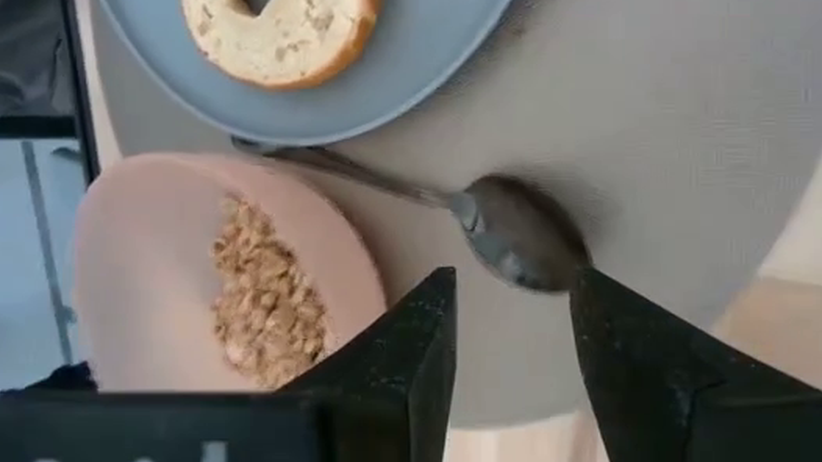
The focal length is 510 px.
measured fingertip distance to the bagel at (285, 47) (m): 0.159
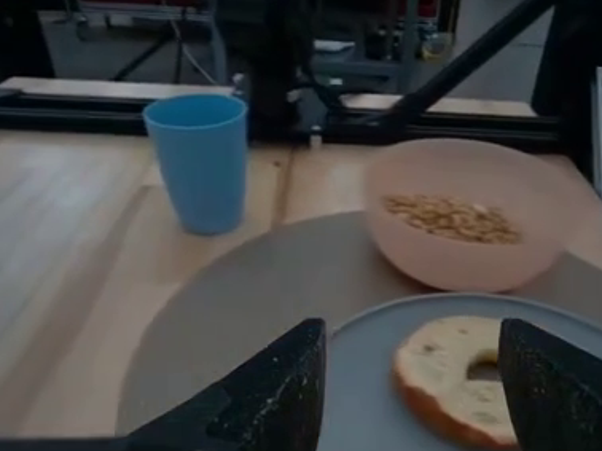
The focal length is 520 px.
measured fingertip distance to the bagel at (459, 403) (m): 0.187
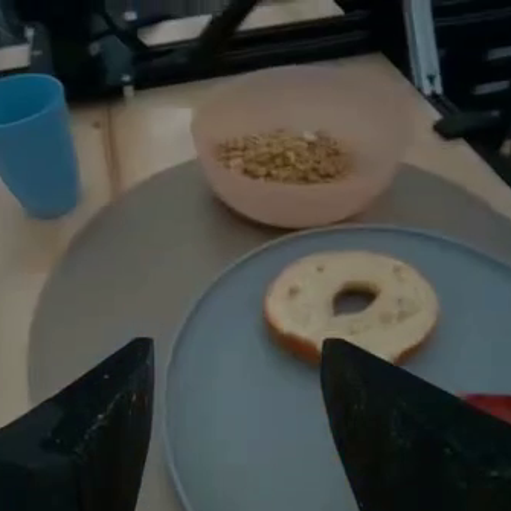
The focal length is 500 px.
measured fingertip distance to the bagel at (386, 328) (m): 0.222
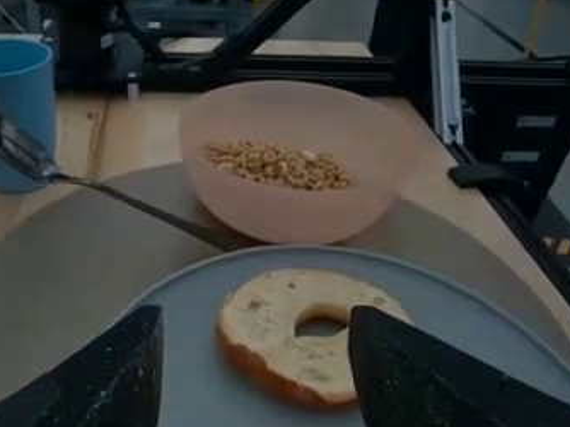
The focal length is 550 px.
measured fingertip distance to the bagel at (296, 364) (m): 0.181
